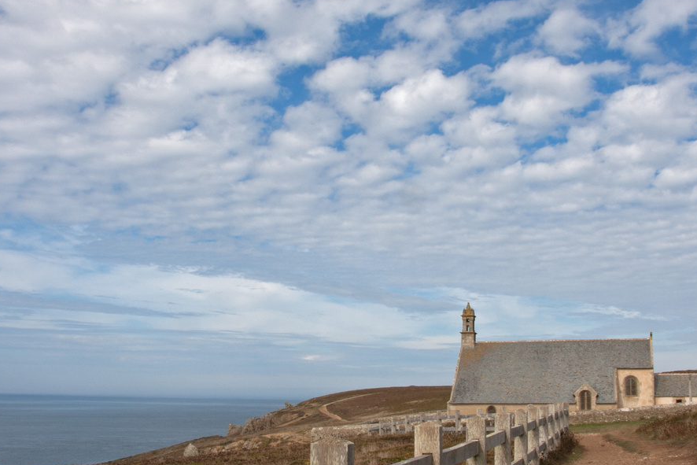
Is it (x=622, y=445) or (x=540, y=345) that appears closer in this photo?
(x=622, y=445)

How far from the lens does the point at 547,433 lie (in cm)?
1625

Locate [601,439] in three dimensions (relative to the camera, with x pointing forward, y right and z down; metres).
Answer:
(25.03, 9.07, 7.46)

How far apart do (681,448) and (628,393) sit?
3647cm

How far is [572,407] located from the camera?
50.6 meters

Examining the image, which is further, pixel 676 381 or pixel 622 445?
pixel 676 381

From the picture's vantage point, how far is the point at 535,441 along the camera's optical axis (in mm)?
13573

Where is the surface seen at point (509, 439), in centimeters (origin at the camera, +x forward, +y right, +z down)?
(1082, 248, 320)

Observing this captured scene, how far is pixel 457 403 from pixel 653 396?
14.6 metres

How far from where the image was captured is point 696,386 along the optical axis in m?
52.5

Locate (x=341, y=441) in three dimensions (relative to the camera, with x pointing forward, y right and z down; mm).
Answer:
(4594, -43, 1359)

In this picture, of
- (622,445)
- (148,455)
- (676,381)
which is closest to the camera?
(622,445)

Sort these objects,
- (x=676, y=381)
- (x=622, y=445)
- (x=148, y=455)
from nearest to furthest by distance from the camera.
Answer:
1. (x=622, y=445)
2. (x=148, y=455)
3. (x=676, y=381)

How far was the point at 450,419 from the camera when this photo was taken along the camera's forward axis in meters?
42.9

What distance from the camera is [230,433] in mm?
67514

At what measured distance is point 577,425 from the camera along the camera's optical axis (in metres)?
36.1

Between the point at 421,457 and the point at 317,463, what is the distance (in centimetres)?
211

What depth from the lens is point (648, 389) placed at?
5205cm

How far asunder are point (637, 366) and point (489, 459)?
4067 centimetres

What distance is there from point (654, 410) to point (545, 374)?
41.8ft

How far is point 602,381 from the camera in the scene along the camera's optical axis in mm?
52876

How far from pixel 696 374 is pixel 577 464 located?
43308 millimetres
